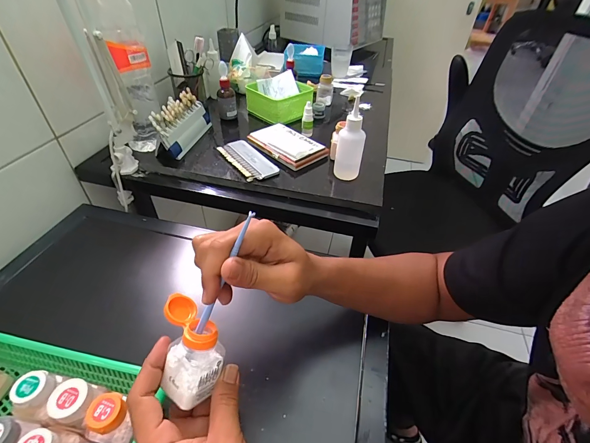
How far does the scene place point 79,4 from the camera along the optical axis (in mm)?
454

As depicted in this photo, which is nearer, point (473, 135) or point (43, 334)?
point (43, 334)

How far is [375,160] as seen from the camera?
0.642 meters

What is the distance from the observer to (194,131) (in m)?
0.675

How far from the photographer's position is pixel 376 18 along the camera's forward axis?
1396 millimetres

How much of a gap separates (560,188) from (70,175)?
1158mm

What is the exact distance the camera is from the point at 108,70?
0.513m

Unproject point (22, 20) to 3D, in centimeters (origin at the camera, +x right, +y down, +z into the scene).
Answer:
(-45.4, -33.4, 50.6)

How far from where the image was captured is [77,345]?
22.77 inches

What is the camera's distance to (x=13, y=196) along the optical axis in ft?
1.706

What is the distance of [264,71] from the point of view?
0.921 meters

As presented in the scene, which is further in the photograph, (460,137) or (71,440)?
(460,137)

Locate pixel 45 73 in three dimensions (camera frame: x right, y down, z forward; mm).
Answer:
(-467, -277, 569)

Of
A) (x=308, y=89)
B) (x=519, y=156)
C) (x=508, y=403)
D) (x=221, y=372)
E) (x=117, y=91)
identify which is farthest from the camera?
(x=519, y=156)

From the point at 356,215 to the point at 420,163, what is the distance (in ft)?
6.386

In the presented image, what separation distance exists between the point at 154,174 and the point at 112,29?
25.8 centimetres

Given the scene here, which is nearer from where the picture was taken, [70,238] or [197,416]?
[197,416]

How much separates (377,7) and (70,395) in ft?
5.439

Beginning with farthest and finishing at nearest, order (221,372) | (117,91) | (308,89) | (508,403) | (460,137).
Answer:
1. (460,137)
2. (308,89)
3. (117,91)
4. (508,403)
5. (221,372)

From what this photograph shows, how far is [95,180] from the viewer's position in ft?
2.033

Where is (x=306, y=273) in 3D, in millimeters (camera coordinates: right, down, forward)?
(11, 50, 291)

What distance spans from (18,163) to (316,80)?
2.829ft

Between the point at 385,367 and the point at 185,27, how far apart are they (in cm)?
91.1
